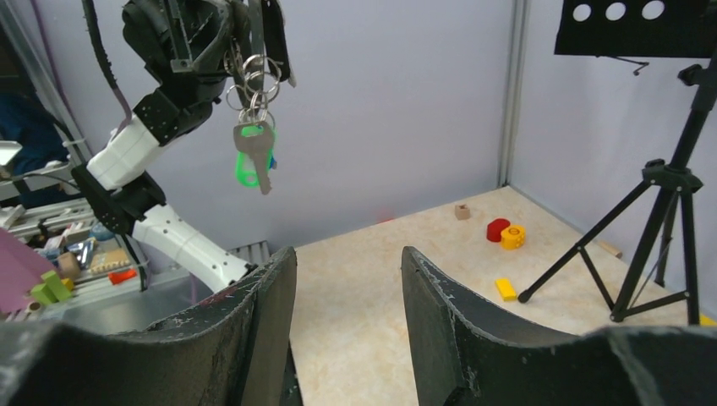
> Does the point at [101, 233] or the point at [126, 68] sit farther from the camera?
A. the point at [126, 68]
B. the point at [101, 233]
B
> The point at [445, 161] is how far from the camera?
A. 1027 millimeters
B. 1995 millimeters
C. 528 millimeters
A
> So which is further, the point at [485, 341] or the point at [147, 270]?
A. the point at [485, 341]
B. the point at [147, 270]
B
